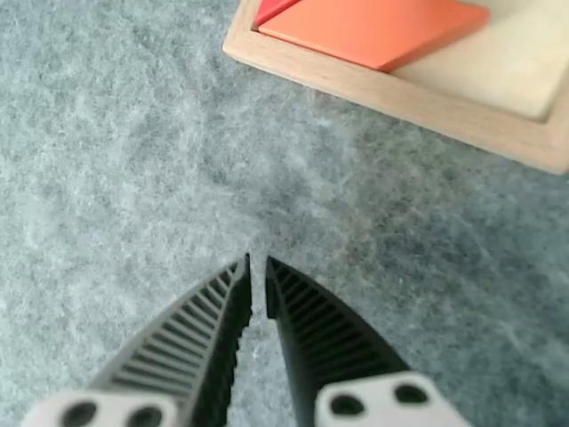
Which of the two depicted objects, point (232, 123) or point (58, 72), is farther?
point (58, 72)

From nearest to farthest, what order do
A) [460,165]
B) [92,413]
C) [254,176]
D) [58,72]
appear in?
[92,413]
[460,165]
[254,176]
[58,72]

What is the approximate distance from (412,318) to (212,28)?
0.135 metres

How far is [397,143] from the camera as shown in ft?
0.432

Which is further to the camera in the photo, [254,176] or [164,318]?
[254,176]

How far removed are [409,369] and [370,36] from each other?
0.100m

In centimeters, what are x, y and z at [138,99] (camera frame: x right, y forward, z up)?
(-6.5, 17.9, 5.4)

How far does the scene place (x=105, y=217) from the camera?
0.184 metres

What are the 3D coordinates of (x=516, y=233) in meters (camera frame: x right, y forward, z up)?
(0.067, 0.117, -0.004)

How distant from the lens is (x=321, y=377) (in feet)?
0.264

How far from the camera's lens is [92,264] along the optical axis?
0.186 meters

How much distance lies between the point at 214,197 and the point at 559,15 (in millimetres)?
125

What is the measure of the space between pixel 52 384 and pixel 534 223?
0.214m

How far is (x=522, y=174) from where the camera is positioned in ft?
0.384

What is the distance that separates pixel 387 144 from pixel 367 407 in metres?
0.089

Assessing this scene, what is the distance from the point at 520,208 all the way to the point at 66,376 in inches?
7.93

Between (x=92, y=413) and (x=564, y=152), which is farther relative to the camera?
(x=564, y=152)

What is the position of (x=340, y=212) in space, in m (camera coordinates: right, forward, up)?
(0.019, 0.138, 0.003)

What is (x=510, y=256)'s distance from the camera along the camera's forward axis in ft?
0.384

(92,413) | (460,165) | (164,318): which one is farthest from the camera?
(460,165)

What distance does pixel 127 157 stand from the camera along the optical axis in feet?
0.592

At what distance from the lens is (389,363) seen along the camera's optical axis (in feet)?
0.270

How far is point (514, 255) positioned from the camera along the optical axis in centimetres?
11.7
